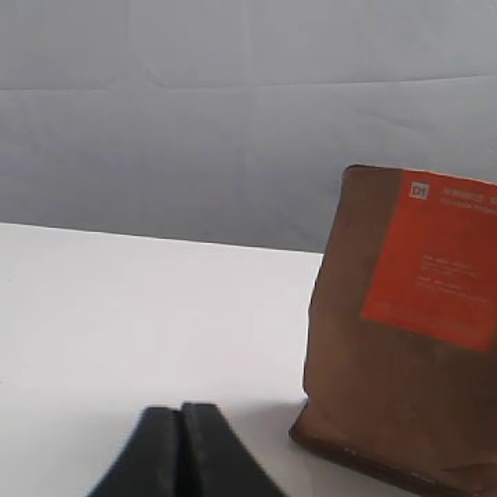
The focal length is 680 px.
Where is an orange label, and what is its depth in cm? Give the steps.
Pixel: (439, 332)
Edges: (425, 334), (473, 181)
Size in the image = √((473 - 425)² + (334 - 181)²) = 160 px
True size ≈ 7.9 cm
Depth = focal length · true size / size in the image = 680 · 7.9 / 160 = 33.6 cm
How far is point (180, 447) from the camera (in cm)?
9.9
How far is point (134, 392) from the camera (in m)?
0.463
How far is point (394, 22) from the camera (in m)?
0.735
